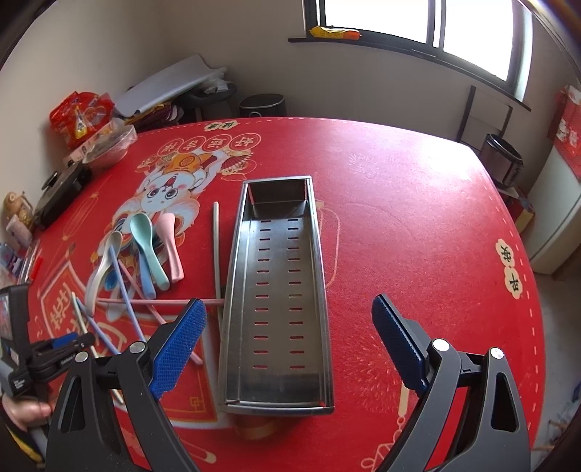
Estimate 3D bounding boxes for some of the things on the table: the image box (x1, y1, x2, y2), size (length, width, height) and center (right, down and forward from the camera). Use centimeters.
metal slotted tray: [219, 176, 334, 416], [28.1, 9.5, 4.1], [-1.4, 4.2, 23.8] cm
blue spoon: [138, 249, 157, 300], [7.0, 1.9, 2.1], [-19.2, 5.3, 25.6] cm
pink spoon: [155, 213, 184, 282], [12.6, 3.4, 1.8], [-17.0, 1.6, 28.4] cm

